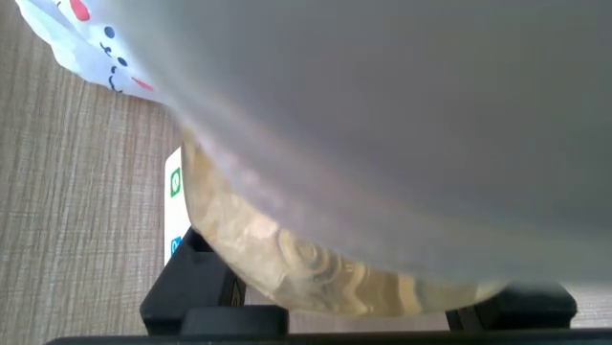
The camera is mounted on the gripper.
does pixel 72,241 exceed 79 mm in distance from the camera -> yes
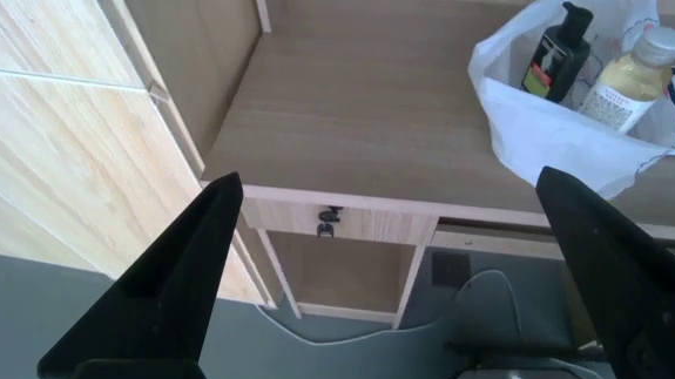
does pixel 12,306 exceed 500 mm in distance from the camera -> yes
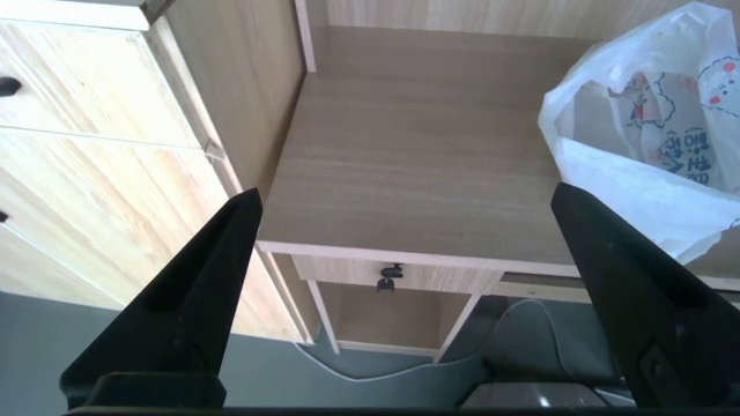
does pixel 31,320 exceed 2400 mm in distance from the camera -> no
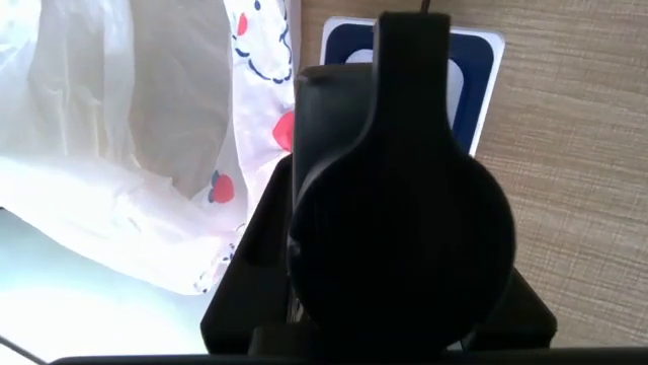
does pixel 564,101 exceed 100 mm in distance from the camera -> yes
